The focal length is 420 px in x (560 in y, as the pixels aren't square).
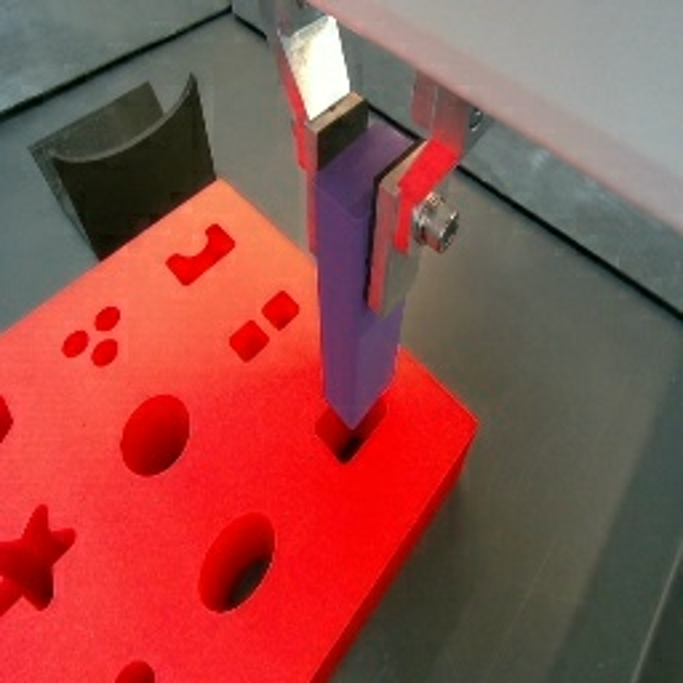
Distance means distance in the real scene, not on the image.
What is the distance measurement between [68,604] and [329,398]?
0.428 feet

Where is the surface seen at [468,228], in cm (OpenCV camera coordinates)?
(11.6, -7.5, 35.9)

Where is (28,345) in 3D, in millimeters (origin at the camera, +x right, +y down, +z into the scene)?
(-179, 1, 242)

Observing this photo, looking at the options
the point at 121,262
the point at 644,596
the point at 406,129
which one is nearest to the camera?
the point at 644,596

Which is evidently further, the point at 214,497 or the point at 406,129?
the point at 406,129

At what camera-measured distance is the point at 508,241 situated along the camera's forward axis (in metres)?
0.35

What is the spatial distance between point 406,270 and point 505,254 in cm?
23.7

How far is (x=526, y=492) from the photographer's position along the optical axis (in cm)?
24.9

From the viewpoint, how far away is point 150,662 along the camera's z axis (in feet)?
0.54

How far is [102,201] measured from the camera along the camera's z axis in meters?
0.33

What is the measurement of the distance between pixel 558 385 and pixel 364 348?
187 millimetres

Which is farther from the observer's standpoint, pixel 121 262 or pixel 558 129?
pixel 121 262

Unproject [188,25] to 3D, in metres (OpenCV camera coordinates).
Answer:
(-0.193, -0.317, 0.548)

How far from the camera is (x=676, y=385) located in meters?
0.28

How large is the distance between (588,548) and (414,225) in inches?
7.97

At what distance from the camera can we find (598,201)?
0.33m

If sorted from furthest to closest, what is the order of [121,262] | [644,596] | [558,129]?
[121,262] → [644,596] → [558,129]

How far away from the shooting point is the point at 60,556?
0.669 feet

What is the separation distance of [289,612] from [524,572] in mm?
134

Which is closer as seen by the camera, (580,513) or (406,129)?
(580,513)

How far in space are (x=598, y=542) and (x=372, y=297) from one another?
19.3 centimetres

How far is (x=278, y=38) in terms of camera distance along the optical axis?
114mm

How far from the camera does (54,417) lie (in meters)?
0.22
